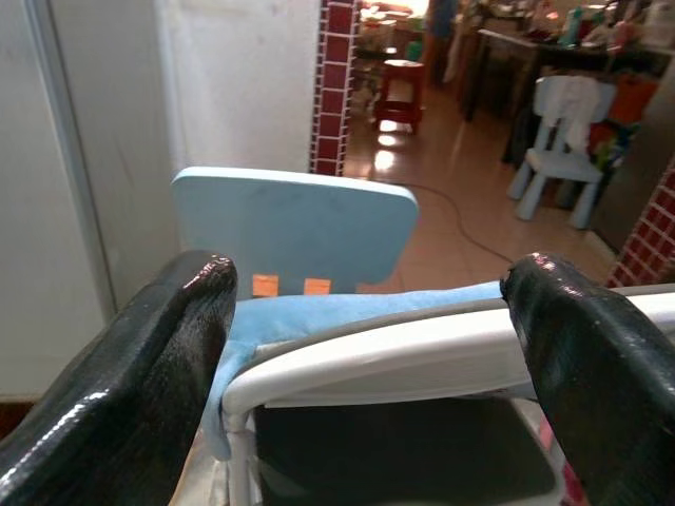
What's the z-distance of the surface at x=251, y=381 from the camera? Give it in centimetres. Digits only.
Answer: 24.3
How far is the surface at x=182, y=21 beyond the surface at x=604, y=308 as seen from the camera? Give it in centimetres. Digits only.
Answer: 75.2
Which of the surface at x=432, y=343 and the surface at x=32, y=94 is at the greater distance from the camera?
Answer: surface at x=32, y=94
Find the distance between the surface at x=535, y=276 and the camera. Give it in centimetres. Digits only.
Answer: 9.0
is the surface at x=657, y=196 closer than 180 cm to the camera
Answer: Yes
What's the 3D distance the surface at x=604, y=308 to the surface at x=432, y=343? Give it in centimetres. Digits only.
Answer: 11.9
